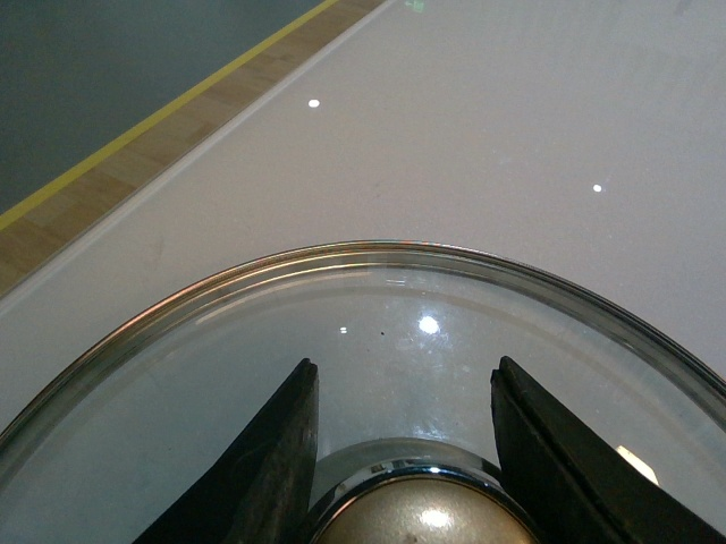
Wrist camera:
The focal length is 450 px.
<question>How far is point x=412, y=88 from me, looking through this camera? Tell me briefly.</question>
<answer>About 25.8 centimeters from the camera.</answer>
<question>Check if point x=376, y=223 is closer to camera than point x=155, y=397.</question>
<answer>no</answer>
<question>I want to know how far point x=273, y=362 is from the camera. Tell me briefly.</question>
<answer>Somewhere near 16.2 centimeters.</answer>
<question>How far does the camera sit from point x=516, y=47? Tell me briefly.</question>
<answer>The camera is 29.4 centimeters from point x=516, y=47.</answer>
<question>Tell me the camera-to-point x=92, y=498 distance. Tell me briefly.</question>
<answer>13.3 centimeters from the camera.</answer>
